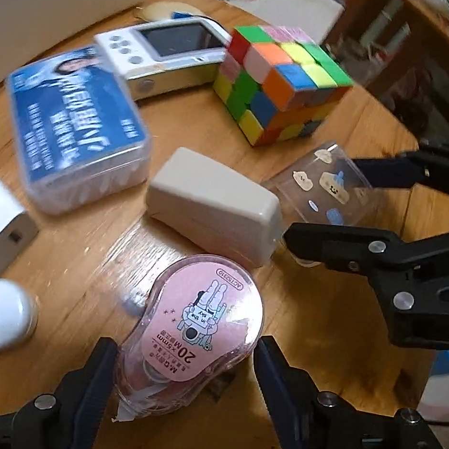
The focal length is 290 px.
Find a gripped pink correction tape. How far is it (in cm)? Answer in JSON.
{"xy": [200, 324], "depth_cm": 10.1}
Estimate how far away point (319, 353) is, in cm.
15.4
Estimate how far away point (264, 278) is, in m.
0.159
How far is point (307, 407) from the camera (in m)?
0.072
